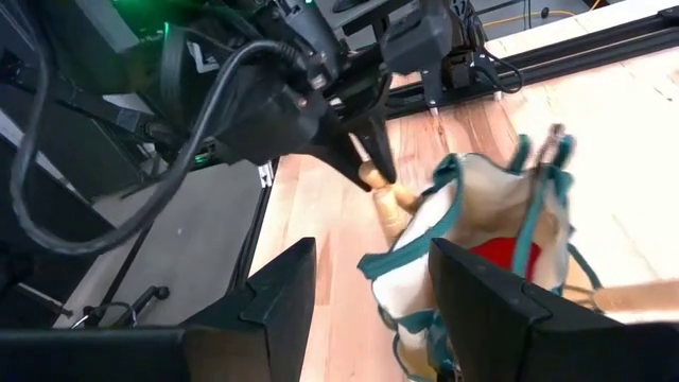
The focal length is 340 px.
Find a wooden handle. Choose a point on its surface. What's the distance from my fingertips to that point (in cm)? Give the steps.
Where the fingertips would meet: at (379, 249), depth ≈ 10.9 cm
Wooden handle: at (654, 296), depth ≈ 31.7 cm
Forward = object depth − fingertip depth = 31.7 − 10.9 = 20.8 cm
Right of the fingertips ≈ 27.7 cm
Down from the fingertips ≈ 8.0 cm
Straight-line distance = √(forward² + right² + down²) = √(20.8² + 27.7² + 8.0²) = 35.6 cm
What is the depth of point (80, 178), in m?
2.437
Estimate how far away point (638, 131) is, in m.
0.444
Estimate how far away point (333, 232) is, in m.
0.506
